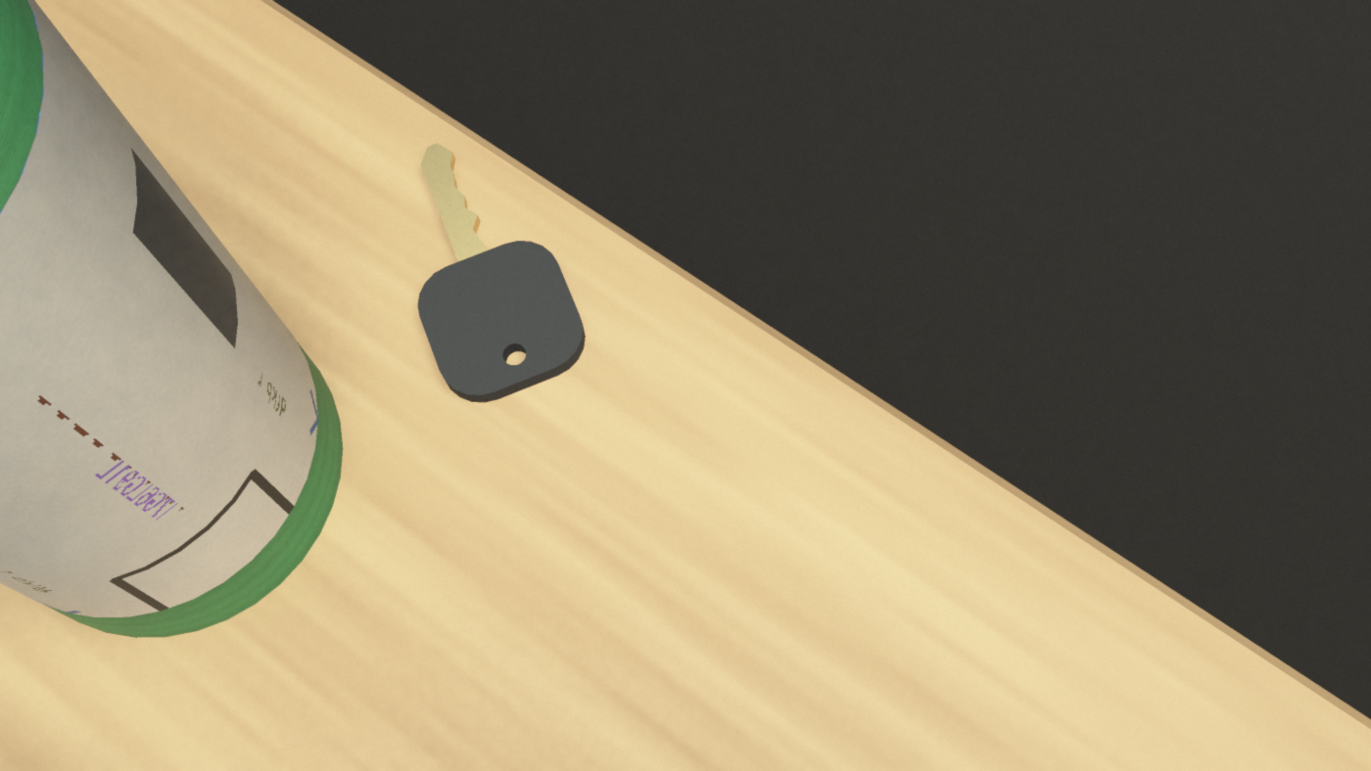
the spot at pixel (x=754, y=762) depth from viewpoint	238 millimeters
the key near (x=494, y=303) depth from viewpoint	266 millimeters
the spot at pixel (x=1091, y=587) depth from viewpoint	245 millimeters
the spot at pixel (x=38, y=61) depth from viewpoint	159 millimeters
the spot at pixel (x=257, y=282) depth from viewpoint	275 millimeters
the spot at pixel (x=28, y=485) depth from viewpoint	186 millimeters
